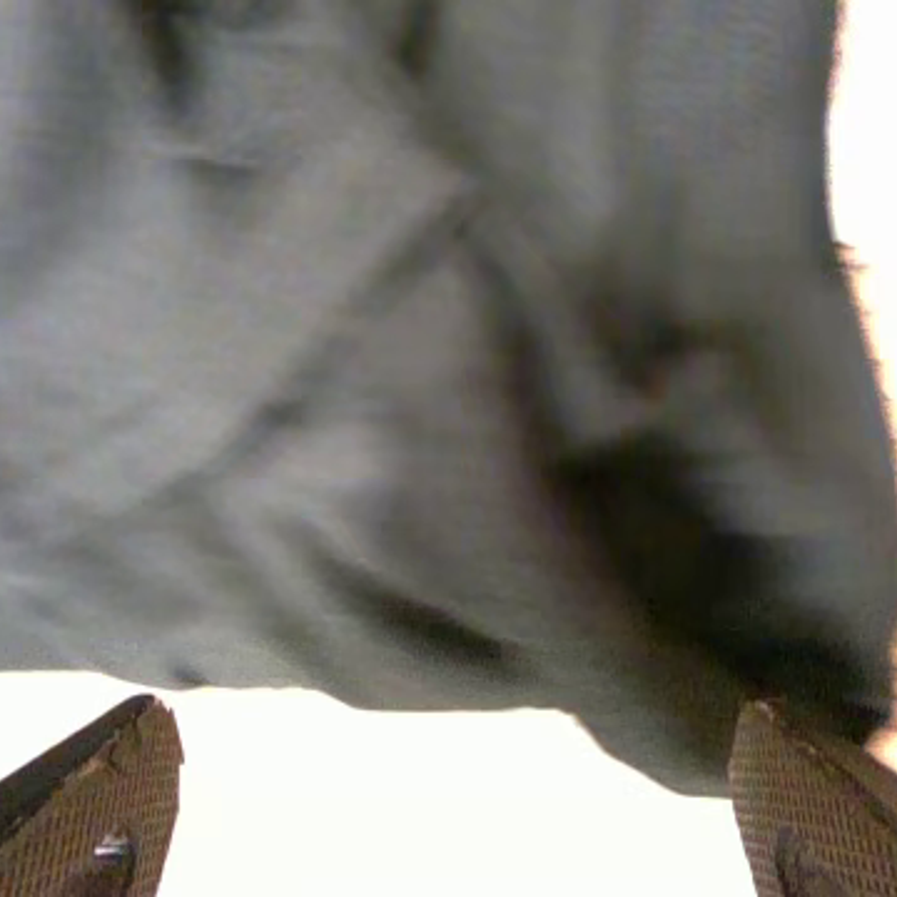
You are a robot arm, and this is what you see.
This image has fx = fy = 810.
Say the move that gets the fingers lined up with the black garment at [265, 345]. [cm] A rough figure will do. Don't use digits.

Left four centimetres / up one centimetre

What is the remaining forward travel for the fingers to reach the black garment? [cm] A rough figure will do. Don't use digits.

Eleven centimetres

